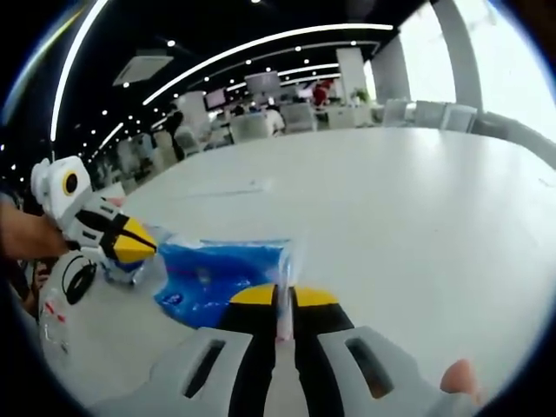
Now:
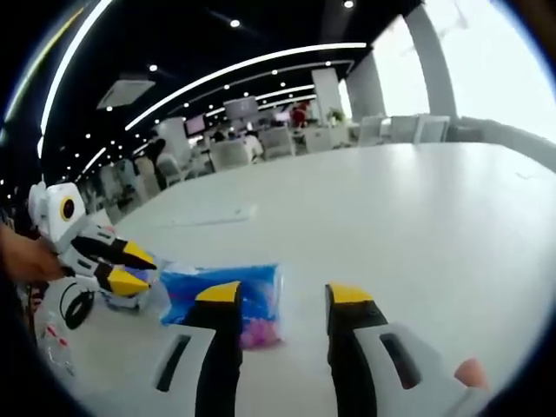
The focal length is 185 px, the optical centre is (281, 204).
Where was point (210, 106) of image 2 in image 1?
[231, 81]
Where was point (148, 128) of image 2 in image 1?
[166, 102]
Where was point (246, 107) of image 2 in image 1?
[268, 82]
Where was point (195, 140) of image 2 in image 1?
[215, 113]
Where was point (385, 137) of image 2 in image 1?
[409, 121]
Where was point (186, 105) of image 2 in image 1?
[206, 79]
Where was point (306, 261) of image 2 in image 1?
[320, 241]
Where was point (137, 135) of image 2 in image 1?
[156, 110]
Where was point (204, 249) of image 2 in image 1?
[213, 221]
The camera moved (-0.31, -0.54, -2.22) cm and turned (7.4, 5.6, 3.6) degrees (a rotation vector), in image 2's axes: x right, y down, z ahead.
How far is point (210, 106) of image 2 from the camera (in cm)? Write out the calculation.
In image 1: (231, 81)
Lens distortion: too large to triangulate
Depth ≈ 483.2 cm
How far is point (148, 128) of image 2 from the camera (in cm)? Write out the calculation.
In image 1: (166, 102)
Lens distortion: too large to triangulate
Depth ≈ 407.1 cm
